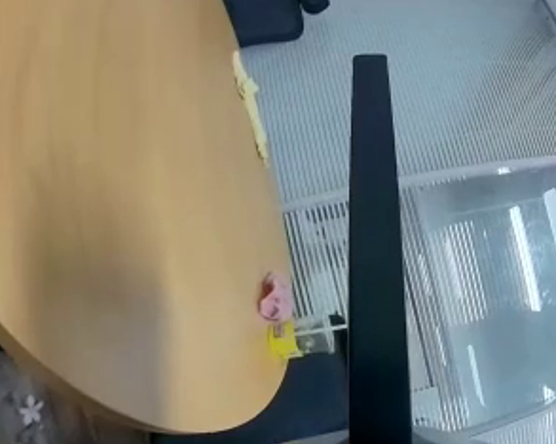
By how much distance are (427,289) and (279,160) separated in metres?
0.769

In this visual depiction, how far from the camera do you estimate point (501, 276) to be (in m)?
0.879

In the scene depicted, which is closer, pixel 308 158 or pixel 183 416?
pixel 183 416

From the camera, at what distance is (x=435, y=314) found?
0.922m

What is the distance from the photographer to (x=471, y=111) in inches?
40.89

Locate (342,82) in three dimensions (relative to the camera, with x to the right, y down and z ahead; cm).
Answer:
(24.2, -60.6, 119.9)

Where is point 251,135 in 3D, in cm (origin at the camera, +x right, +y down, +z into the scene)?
(-8.0, -24.5, 85.6)

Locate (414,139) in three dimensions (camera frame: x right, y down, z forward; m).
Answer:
(0.521, -0.354, 1.068)

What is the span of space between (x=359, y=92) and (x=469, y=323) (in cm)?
111.0

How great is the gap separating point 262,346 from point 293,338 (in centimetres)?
6.1

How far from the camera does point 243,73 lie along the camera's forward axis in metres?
0.835

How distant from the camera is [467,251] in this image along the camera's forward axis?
3.083 feet

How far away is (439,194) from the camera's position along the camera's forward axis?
3.340 feet

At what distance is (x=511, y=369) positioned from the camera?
2.550 feet

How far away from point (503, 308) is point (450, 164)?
635mm

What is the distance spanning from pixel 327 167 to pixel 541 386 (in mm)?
1308

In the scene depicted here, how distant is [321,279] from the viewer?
106.2 centimetres

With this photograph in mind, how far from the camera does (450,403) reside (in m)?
0.821

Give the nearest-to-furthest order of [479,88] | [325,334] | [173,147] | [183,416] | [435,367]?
[183,416] < [173,147] < [325,334] < [435,367] < [479,88]

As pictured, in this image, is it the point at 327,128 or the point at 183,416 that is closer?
the point at 183,416

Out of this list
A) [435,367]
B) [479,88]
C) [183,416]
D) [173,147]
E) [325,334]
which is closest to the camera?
[183,416]

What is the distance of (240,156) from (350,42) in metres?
0.944

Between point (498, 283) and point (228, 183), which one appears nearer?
point (228, 183)
